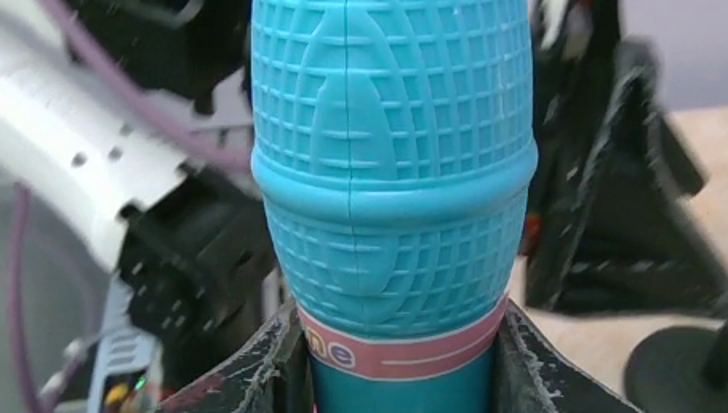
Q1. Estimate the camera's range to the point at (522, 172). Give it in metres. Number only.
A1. 0.102

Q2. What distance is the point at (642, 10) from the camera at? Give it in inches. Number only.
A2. 27.9

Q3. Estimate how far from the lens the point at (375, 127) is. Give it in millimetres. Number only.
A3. 92

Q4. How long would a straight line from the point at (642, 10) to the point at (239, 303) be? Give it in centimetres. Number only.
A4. 54.4

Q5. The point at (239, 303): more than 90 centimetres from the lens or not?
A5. no

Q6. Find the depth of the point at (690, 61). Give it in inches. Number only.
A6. 29.7

